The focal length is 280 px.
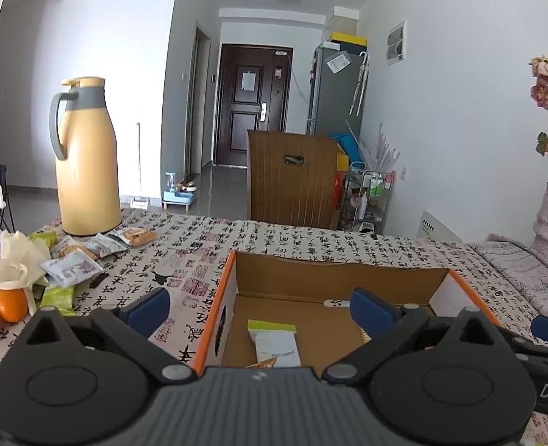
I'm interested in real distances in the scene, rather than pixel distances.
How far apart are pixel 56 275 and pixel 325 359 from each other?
0.354 metres

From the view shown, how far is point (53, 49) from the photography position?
76.84 inches

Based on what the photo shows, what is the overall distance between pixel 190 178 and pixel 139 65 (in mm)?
1754

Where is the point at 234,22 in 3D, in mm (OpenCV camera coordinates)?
(-605, -3259, 3741)

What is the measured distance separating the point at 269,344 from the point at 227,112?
4610 millimetres

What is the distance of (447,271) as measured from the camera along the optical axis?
36.4cm

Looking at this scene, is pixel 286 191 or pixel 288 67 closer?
pixel 286 191

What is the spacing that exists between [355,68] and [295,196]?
2.219 metres

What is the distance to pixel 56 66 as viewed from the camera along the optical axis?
2.039m

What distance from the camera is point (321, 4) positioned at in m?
3.035

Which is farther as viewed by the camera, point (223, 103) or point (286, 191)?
point (223, 103)

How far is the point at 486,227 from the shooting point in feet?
3.065

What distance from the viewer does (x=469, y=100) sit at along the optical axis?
1.027 meters

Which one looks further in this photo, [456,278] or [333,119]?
[333,119]

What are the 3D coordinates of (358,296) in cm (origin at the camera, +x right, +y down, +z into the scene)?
(4.0, 3.5, 12.8)

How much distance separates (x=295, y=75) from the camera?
4.145m

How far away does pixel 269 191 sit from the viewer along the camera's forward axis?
111.5 centimetres
